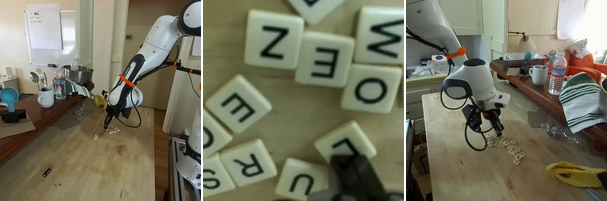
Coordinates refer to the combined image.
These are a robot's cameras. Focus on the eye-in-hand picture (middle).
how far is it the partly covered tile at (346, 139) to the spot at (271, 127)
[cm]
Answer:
About 3.1 cm.
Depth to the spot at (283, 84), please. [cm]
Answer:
About 15.6 cm.
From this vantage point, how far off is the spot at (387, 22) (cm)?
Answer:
About 14.1 cm.
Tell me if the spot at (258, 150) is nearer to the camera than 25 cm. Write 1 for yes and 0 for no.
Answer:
1
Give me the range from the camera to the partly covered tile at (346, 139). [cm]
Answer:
About 16.8 cm.
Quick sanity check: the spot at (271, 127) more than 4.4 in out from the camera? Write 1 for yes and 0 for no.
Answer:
1
